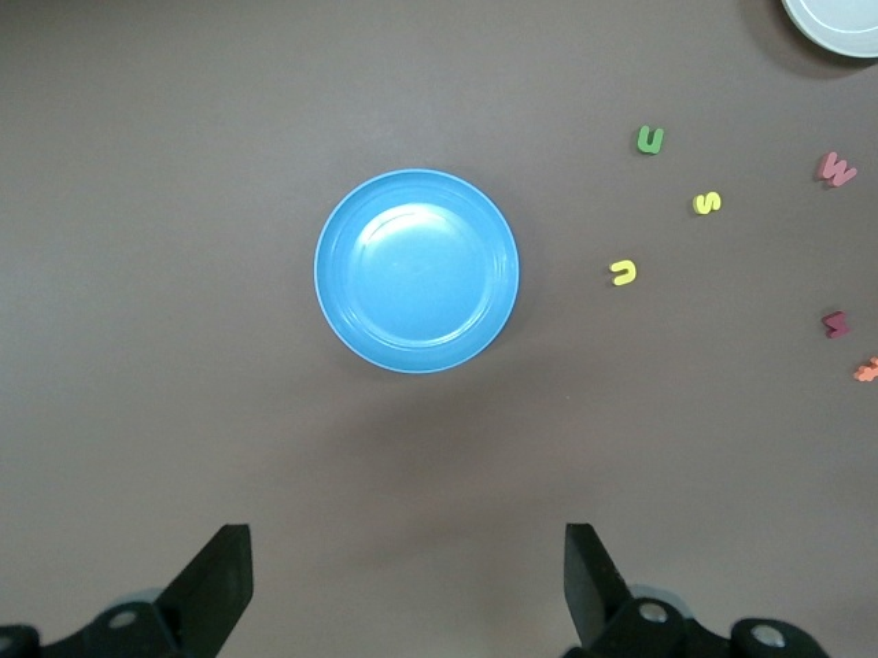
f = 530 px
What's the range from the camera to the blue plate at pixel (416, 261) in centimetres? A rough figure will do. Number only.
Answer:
53
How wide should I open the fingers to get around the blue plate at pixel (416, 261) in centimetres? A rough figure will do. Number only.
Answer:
20
